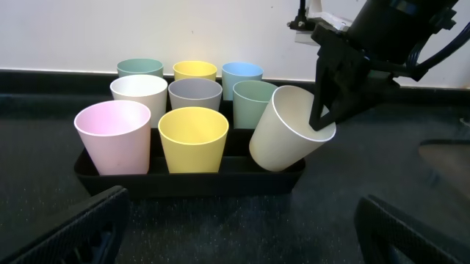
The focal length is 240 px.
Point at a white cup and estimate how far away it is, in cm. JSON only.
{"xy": [288, 128], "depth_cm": 23.6}
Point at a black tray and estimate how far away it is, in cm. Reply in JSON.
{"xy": [186, 182], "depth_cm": 27.1}
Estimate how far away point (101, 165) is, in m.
0.26
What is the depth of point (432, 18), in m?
0.16
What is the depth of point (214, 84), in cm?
37.6
